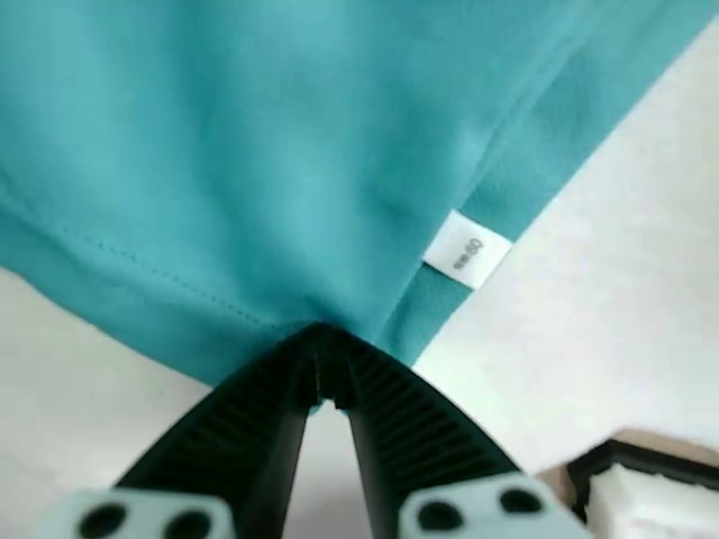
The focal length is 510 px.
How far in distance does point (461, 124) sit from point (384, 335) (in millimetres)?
55

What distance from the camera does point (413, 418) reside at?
9.6 cm

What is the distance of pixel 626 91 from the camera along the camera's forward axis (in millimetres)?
106

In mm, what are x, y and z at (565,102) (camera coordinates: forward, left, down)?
(108, -44, -35)

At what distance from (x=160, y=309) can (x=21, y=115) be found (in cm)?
5.0

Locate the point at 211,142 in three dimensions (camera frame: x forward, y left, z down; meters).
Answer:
(0.111, 0.032, -0.028)

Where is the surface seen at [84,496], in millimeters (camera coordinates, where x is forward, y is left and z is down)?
(75, 40, 33)

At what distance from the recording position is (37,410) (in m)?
0.139

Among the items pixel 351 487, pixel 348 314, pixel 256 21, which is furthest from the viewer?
pixel 351 487

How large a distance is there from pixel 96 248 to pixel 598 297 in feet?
0.397

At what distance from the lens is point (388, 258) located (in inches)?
4.77

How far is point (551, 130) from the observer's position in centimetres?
11.0

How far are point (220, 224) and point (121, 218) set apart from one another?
2.1cm

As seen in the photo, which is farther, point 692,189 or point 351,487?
point 351,487

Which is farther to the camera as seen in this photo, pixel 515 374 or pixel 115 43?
pixel 515 374

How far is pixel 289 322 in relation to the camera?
128 millimetres

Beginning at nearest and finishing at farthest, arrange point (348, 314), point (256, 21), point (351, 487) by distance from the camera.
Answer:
point (256, 21) → point (348, 314) → point (351, 487)

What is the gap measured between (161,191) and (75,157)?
0.70 inches

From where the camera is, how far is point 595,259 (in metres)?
0.124

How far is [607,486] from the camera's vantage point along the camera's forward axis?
0.505ft

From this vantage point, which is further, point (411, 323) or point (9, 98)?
point (411, 323)

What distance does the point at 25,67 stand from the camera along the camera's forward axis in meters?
0.100

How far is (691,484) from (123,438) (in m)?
0.174
